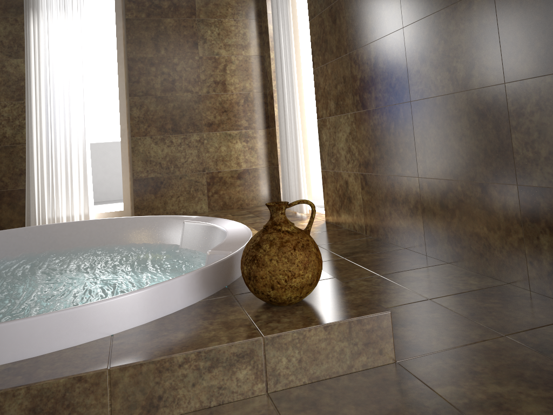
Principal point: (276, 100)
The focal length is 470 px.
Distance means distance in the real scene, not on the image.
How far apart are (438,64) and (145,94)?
285 centimetres

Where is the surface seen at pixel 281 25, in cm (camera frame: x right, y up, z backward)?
(4, 62, -390)

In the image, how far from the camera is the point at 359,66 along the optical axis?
268 centimetres

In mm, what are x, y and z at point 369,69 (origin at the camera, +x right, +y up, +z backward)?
(512, 166, -2579)

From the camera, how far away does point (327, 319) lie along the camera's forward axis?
1.14m

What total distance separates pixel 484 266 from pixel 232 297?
3.35 ft

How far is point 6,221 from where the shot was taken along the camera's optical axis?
374 centimetres

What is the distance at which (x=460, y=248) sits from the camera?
1918 millimetres

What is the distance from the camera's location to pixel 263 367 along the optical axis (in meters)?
1.06

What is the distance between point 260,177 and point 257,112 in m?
0.62

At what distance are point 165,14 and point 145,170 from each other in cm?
143

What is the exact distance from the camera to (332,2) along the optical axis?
300 centimetres

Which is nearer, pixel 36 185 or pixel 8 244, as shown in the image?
pixel 8 244

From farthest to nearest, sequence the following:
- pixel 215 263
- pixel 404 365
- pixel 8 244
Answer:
pixel 8 244
pixel 215 263
pixel 404 365

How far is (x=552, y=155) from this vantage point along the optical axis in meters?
1.48

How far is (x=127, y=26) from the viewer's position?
418 centimetres

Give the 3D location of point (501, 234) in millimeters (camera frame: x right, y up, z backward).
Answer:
(820, -488, -1697)

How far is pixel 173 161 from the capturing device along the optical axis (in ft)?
13.7

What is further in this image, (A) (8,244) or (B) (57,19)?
(B) (57,19)

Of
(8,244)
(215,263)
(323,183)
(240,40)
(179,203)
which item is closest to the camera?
(215,263)

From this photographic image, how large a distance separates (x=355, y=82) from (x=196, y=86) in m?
1.97

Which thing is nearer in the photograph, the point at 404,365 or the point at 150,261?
the point at 404,365

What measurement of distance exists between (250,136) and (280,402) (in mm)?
3413
